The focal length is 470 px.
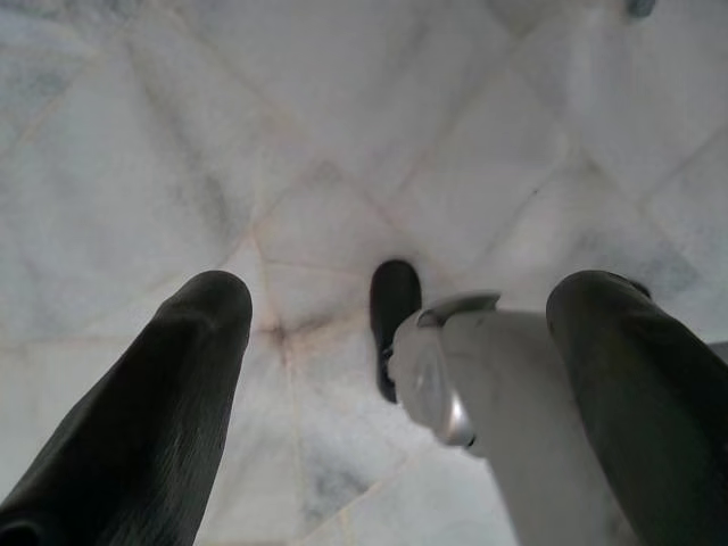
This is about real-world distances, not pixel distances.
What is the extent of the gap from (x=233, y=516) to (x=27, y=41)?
0.670 meters

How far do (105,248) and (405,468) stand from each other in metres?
0.493

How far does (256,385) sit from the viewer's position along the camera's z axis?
613mm

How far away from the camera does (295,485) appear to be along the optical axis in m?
0.626

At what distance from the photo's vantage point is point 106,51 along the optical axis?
573 millimetres

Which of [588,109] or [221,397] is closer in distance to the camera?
[221,397]

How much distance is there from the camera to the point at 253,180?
0.590 meters

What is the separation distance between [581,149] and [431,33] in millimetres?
243

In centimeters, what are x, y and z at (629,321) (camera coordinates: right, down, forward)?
(4.5, 0.8, 7.8)

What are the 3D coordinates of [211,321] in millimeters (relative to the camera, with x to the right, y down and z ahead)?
(-27, 8, 78)

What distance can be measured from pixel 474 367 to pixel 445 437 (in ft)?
0.254

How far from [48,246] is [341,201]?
0.388 meters

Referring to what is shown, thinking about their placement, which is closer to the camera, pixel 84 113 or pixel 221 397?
pixel 221 397

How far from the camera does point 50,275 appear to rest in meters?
0.602

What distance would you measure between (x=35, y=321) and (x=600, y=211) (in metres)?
0.760

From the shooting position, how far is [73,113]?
1.906 ft

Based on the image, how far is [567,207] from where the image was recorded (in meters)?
0.603

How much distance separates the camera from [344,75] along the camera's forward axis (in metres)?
0.578

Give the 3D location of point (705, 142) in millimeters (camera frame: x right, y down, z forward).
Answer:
(442, -169, 600)

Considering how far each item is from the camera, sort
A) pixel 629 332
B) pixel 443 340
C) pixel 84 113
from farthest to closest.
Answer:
pixel 84 113 → pixel 443 340 → pixel 629 332

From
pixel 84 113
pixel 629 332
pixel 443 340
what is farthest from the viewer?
pixel 84 113

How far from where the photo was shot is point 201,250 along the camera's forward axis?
23.58 inches

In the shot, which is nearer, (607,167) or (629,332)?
(629,332)
